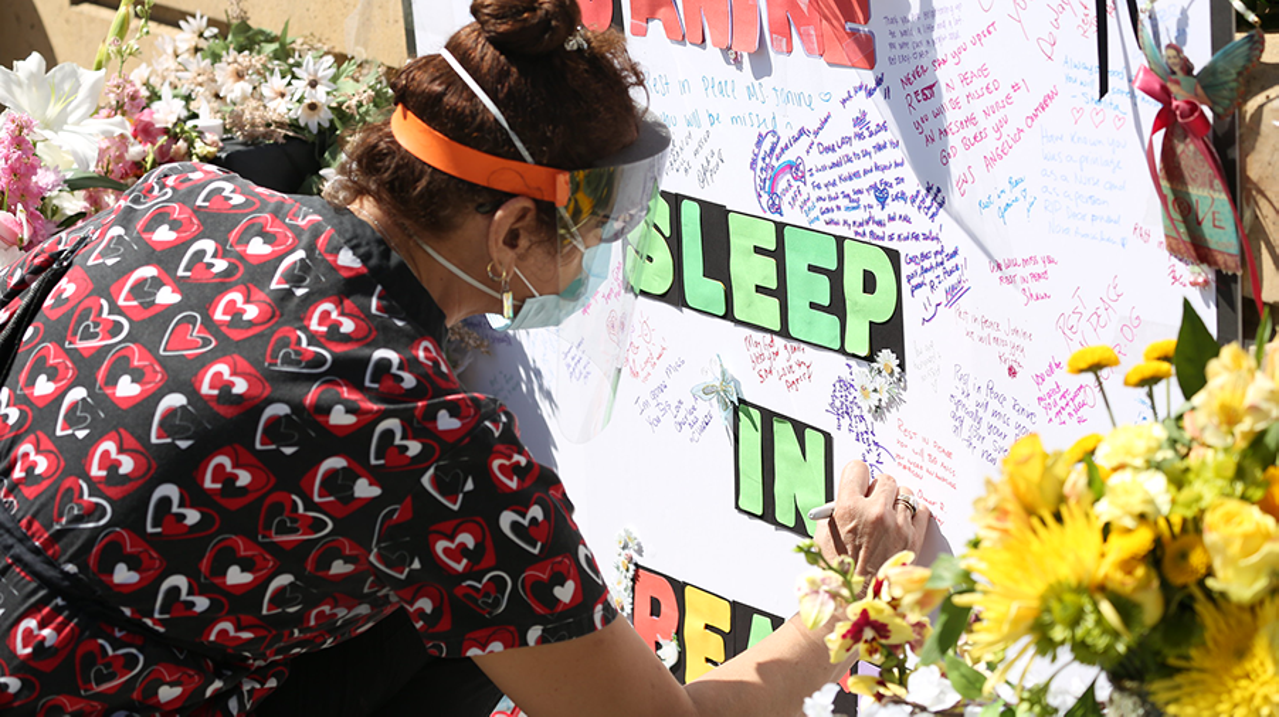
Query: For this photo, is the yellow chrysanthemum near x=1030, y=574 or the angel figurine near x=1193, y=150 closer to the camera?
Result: The yellow chrysanthemum
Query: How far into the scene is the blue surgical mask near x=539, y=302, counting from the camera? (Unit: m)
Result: ~1.60 meters
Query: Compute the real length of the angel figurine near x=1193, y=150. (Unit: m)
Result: ~0.21 meters
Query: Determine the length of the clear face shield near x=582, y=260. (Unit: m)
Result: ~0.37 meters
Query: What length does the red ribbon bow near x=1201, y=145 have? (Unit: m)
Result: ~0.21 meters
